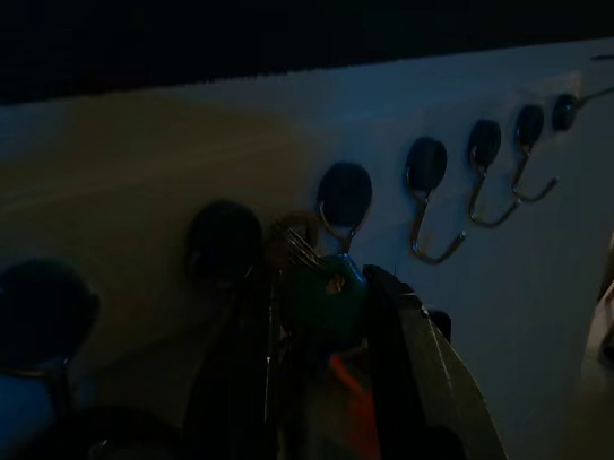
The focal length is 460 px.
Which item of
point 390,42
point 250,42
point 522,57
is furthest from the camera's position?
point 522,57

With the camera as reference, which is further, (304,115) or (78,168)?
(304,115)

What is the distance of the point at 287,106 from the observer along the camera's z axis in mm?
115

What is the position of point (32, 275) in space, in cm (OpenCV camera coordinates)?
(-5.0, 0.8, 8.2)

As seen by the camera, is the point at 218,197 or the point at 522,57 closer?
the point at 218,197

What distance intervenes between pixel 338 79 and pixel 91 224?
0.073 metres

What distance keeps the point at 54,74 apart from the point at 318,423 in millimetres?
83

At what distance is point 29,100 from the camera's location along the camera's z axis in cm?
7.8

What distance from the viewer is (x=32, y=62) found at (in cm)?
7.6

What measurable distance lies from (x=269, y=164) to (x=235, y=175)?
0.011m

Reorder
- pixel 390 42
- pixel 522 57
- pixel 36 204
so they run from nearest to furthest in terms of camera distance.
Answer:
1. pixel 36 204
2. pixel 390 42
3. pixel 522 57

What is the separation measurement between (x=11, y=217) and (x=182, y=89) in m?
0.041

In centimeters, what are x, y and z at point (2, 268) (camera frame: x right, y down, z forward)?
(-5.4, 0.7, 8.0)

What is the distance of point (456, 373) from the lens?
7.6cm

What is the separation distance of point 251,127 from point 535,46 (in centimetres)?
14.4

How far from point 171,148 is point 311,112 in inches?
1.60

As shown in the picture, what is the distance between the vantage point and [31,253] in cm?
8.2

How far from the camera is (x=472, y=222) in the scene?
0.655 feet

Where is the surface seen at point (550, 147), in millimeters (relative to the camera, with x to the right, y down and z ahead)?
(120, -41, 230)

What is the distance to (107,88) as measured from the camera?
0.086 metres

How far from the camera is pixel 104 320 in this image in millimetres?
95

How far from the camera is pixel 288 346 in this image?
102 millimetres
